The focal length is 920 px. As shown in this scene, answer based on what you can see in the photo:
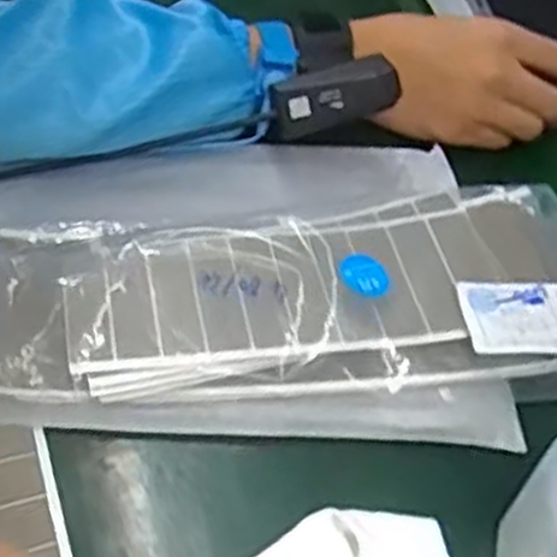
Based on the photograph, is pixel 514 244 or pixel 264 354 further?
pixel 514 244

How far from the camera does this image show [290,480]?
0.433m

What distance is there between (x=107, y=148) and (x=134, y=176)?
22 mm

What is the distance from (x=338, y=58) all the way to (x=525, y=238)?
14.7 centimetres

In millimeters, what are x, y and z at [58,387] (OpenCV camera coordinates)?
(-102, 51, 426)

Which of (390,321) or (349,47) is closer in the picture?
(390,321)

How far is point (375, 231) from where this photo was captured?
1.651 feet

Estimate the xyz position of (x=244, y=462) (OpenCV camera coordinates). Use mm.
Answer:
(-17, 83, 437)

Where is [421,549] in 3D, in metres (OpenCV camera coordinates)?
(0.059, 0.113, 0.419)

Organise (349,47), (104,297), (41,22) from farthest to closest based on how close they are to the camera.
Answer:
(349,47) > (41,22) > (104,297)

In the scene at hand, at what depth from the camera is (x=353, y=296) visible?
0.460 m

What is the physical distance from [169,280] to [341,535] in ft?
0.448

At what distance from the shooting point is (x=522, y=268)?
0.489 m

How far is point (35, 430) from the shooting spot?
16.81 inches

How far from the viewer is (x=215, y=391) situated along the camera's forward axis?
440 mm

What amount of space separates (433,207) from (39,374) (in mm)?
235

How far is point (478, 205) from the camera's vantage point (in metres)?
0.524

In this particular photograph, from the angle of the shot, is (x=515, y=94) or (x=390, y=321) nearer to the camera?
(x=390, y=321)

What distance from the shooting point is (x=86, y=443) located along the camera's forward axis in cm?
43.0

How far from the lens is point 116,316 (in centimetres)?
43.2

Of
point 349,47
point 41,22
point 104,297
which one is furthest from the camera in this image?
point 349,47

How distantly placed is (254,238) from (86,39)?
15.1 centimetres
